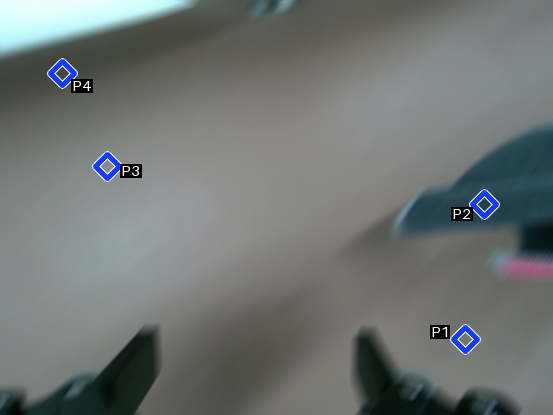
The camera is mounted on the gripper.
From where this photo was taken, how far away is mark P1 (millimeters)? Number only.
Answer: 536
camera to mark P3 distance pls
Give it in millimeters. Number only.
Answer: 408
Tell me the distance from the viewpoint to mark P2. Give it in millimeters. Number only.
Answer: 294
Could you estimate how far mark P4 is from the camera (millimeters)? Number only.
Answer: 407
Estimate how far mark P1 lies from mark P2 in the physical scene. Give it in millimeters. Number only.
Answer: 344
